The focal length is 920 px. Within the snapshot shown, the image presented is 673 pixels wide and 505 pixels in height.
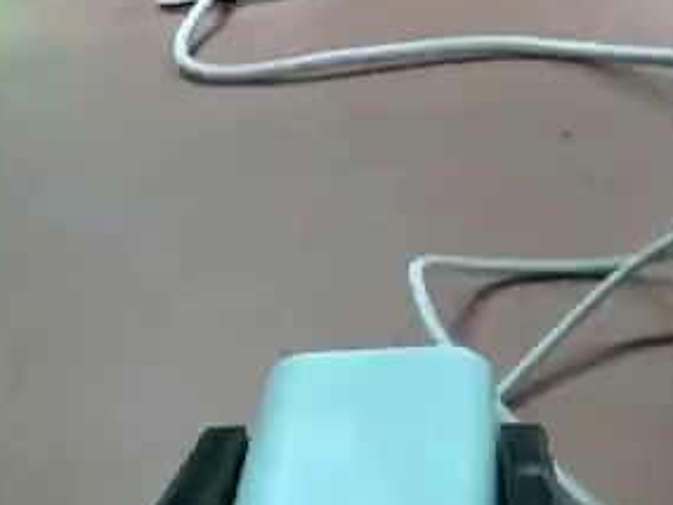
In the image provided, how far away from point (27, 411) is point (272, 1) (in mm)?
322

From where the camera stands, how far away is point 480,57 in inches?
15.53

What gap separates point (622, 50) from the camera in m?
0.35

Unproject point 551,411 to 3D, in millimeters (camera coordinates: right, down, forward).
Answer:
(50, 37, 216)

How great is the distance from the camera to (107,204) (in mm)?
344

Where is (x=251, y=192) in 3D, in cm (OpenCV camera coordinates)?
(-3.0, -2.2, 33.2)

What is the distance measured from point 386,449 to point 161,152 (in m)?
0.26

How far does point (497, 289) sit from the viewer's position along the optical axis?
257mm

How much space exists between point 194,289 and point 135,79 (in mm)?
194

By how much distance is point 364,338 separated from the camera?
252mm

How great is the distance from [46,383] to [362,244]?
99 millimetres

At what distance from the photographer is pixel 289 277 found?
0.925 feet

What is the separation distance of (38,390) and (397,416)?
0.15 meters

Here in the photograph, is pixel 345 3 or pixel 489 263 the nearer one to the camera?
pixel 489 263

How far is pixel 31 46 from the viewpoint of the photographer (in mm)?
520

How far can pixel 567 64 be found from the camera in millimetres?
371

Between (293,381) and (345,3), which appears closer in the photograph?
(293,381)

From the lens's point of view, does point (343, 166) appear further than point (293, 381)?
Yes

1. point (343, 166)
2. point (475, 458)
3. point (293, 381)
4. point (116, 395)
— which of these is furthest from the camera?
point (343, 166)

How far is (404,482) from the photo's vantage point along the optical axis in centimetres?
12.7

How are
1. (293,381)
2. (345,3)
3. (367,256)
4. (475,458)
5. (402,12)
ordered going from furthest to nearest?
(345,3), (402,12), (367,256), (293,381), (475,458)

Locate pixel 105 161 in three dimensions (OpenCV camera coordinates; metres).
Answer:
(-0.092, -0.037, 0.376)

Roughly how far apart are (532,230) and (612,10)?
185 mm
